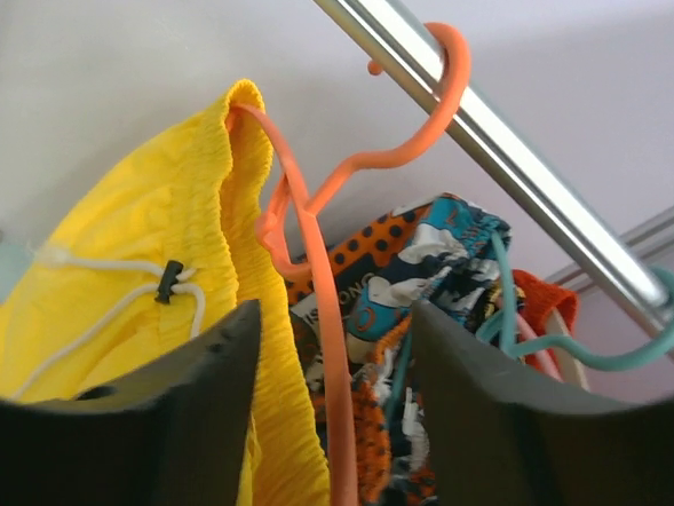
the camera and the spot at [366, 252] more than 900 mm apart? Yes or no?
No
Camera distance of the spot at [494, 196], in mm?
About 489 mm
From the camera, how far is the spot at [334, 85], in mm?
About 406 mm
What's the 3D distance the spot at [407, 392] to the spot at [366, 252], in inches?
About 6.8 in
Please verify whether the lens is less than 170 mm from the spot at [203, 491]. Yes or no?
Yes
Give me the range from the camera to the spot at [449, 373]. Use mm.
About 98 mm
